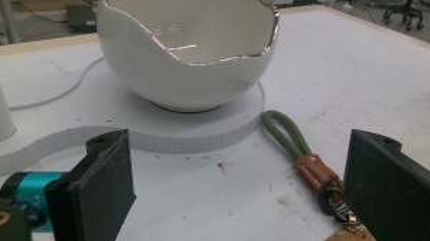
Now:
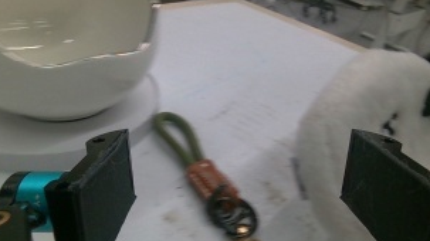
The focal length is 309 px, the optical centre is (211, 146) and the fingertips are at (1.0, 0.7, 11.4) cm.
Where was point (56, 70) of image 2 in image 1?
[200, 67]
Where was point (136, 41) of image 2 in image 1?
[262, 45]
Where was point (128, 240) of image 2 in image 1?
[250, 215]
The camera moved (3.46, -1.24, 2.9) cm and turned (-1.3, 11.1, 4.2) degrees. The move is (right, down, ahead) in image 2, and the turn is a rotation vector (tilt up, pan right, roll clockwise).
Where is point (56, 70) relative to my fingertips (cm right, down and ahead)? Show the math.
In image 1: (200, 67)
Lens distortion: small
With the camera's turn undone = (200, 67) rotated by (1.3, -11.1, -4.2) degrees = (132, 60)
Shift in x = 132 − 56 = 76 px
Pixels from centre = 132 − 211 = -79 px
Depth = (focal length × move right − pixels from centre × move ahead) ÷ shift = (309 × 3.46 − (-79) × 2.9) ÷ 76 = (1069.14 − (-229.1)) ÷ 76 = 1298.24 ÷ 76 = 17.1 cm
Right of the camera = (x − centre x) × depth ÷ focal length = (56 − 211) × 17.1 ÷ 309 = -8.6 cm
Down from the camera = (y − centre y) × depth ÷ focal length = (70 − 146) × 17.1 ÷ 309 = -4.2 cm
Offset = (right, down, depth) − fingertips = (-8.6, -4.2, 17.1) − (1.0, 0.7, 11.4) = (-9.6, -4.9, 5.7) cm
Would closing now pinch that exact spot? no
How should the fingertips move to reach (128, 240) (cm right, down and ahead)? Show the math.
In image 1: (250, 215)
Lens distortion: small
With the camera's turn undone = (250, 215) rotated by (1.3, -11.1, -4.2) degrees = (195, 206)
Shift in x = 195 − 128 = 67 px
Pixels from centre = 195 − 211 = -16 px
Depth = (focal length × move right − pixels from centre × move ahead) ÷ shift = (309 × 3.46 − (-16) × 2.9) ÷ 67 = (1069.14 − (-46.4)) ÷ 67 = 1115.54 ÷ 67 = 16.6 cm
Right of the camera = (x − centre x) × depth ÷ focal length = (128 − 211) × 16.6 ÷ 309 = -4.5 cm
Down from the camera = (y − centre y) × depth ÷ focal length = (240 − 146) × 16.6 ÷ 309 = 5.0 cm
Offset = (right, down, depth) − fingertips = (-4.5, 5.0, 16.6) − (1.0, 0.7, 11.4) = (-5.5, 4.3, 5.2) cm
Would closing now pinch that exact spot? no
